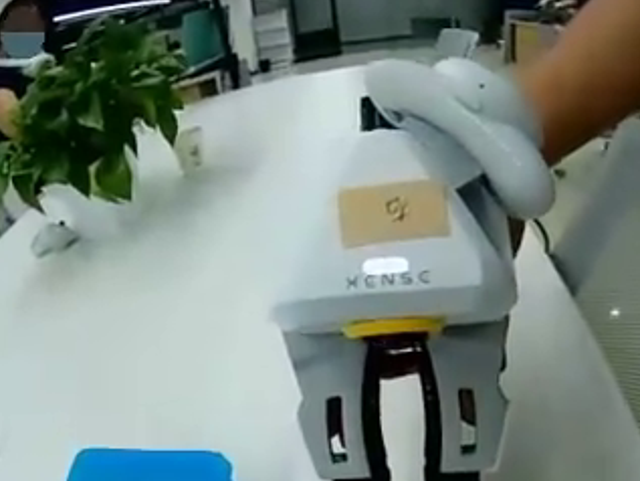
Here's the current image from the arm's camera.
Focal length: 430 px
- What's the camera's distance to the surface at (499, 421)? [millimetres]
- Somewhere near 141 millimetres.
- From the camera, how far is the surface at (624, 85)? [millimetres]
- Approximately 179 millimetres.
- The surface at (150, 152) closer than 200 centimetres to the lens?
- yes
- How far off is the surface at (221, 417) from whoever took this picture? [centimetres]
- 29.5 centimetres.
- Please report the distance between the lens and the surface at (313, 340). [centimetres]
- Maybe 15.7 centimetres.
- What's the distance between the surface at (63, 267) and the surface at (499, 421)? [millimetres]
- Best guess: 685 millimetres.
